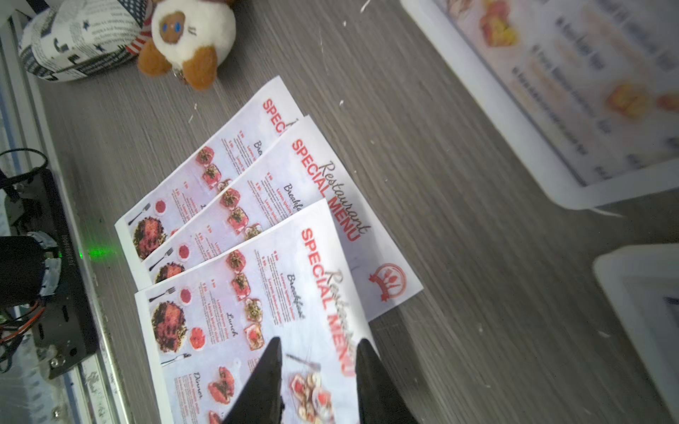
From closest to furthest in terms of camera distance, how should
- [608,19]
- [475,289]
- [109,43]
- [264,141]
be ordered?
[608,19] → [475,289] → [264,141] → [109,43]

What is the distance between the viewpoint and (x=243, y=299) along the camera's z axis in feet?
0.582

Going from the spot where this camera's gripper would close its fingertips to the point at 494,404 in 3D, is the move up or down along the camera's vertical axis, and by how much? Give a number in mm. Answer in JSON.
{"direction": "down", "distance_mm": 47}

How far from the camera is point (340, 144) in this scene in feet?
0.540

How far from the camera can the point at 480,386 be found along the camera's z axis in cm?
13.3

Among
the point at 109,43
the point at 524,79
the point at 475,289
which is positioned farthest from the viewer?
the point at 109,43

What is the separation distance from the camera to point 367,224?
156 mm

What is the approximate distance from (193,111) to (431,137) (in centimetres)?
19.2

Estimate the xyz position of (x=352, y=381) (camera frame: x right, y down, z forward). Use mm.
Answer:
(15, 92, 139)

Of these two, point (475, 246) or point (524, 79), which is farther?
point (475, 246)

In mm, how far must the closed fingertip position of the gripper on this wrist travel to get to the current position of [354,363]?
55

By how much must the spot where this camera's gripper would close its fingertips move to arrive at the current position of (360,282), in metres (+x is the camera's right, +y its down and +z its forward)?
(0.022, -0.009, 0.060)

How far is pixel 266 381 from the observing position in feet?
0.231

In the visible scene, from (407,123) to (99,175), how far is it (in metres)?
0.291

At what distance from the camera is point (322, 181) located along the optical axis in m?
0.166

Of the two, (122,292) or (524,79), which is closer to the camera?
(524,79)

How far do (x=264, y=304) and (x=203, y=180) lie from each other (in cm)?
10.8

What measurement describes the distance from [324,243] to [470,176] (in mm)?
95

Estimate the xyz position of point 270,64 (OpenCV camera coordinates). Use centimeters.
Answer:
(-4.4, -10.8, 18.4)

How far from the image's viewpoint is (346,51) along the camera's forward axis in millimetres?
167

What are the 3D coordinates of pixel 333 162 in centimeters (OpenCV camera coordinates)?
(0.5, -3.3, 16.5)

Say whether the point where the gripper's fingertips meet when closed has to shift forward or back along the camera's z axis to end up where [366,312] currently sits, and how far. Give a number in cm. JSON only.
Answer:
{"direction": "forward", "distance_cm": 5.8}

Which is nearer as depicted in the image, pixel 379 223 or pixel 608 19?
pixel 608 19

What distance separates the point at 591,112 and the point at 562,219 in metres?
0.056

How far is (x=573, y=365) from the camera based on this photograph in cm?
12.2

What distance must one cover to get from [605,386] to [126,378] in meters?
0.335

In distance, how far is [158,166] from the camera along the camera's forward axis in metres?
0.212
